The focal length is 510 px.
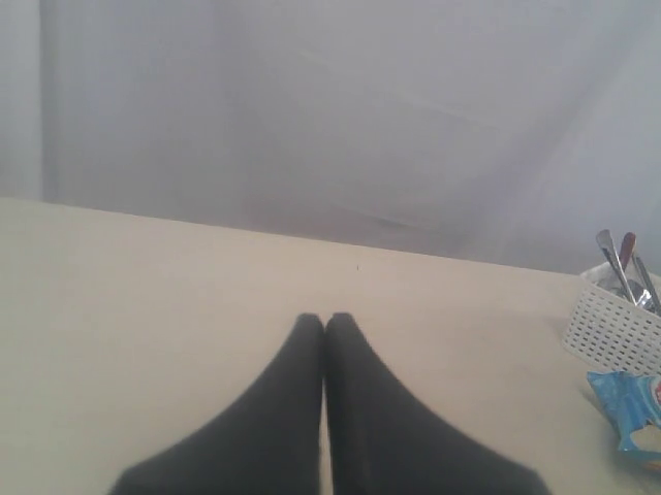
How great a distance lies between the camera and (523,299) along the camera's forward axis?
2.250 feet

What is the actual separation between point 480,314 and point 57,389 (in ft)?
1.50

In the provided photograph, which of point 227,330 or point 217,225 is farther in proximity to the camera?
point 217,225

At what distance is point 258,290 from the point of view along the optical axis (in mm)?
562

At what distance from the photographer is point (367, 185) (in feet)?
2.51

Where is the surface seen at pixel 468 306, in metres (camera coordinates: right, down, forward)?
(0.173, 0.102, 0.631)

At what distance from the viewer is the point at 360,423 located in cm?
6.9

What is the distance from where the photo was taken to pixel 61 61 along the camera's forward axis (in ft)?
1.98

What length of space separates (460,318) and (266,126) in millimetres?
354

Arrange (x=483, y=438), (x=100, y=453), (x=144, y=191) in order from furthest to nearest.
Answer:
1. (x=144, y=191)
2. (x=483, y=438)
3. (x=100, y=453)

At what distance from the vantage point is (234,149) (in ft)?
2.30

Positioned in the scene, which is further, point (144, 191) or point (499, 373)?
point (144, 191)

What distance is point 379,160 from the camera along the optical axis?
74.8cm

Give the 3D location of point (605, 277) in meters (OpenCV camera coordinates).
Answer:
(0.298, 0.057, 0.552)

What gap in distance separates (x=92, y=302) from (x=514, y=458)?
1.287ft

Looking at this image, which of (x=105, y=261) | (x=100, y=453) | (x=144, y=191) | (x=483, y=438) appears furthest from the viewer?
(x=144, y=191)

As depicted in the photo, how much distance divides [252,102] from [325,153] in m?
0.13

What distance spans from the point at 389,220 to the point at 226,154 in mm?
274

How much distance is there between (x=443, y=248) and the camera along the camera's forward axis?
846mm

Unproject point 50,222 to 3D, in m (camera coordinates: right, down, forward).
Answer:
(-0.326, -0.003, 0.601)

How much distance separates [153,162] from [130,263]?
18.5 cm

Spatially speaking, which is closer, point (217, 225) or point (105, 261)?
point (105, 261)

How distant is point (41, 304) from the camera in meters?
0.46
